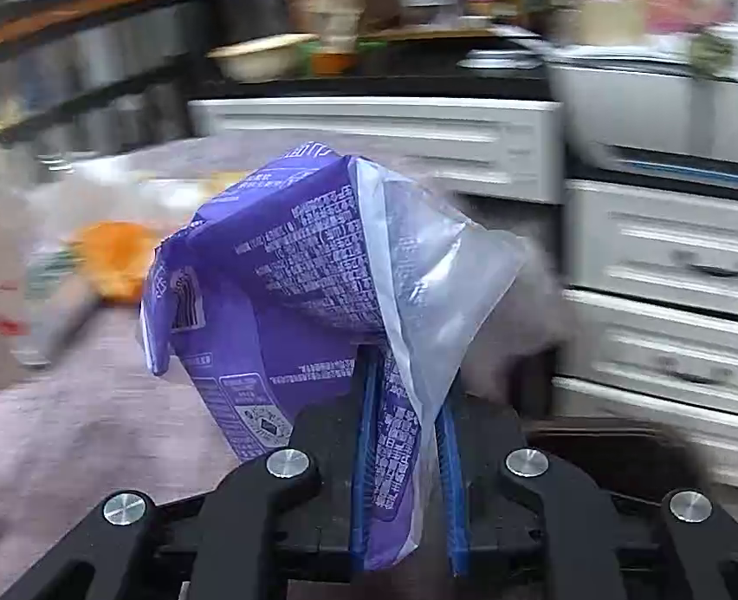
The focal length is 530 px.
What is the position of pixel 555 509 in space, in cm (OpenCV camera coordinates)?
(2.6, 3.1, 7.0)

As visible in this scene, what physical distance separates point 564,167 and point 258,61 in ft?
1.96

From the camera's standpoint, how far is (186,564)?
7.0 cm

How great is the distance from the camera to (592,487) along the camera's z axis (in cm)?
7.4

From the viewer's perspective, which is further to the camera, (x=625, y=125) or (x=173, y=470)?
(x=625, y=125)

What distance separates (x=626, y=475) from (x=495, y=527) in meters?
0.42

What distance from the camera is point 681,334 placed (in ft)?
2.22

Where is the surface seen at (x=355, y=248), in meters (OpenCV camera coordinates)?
(-0.003, -0.010, 0.101)

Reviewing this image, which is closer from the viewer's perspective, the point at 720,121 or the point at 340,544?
the point at 340,544

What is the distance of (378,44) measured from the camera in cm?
97.5

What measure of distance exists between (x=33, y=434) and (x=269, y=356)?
0.24m

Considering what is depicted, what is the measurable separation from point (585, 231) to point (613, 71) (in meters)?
0.24

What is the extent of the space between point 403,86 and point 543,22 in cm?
33.0

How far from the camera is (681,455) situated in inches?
14.67

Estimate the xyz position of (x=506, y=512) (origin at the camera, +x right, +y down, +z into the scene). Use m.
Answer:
(0.020, 0.032, 0.074)

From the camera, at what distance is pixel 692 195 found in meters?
0.57

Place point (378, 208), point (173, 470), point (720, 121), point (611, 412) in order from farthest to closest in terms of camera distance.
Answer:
1. point (611, 412)
2. point (720, 121)
3. point (173, 470)
4. point (378, 208)

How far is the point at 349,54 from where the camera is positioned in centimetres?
85.2

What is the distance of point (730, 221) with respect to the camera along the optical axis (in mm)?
558

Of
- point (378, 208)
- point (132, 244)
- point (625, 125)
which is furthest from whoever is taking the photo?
point (625, 125)

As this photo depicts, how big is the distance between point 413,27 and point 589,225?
1.702 ft

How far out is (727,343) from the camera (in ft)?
2.08
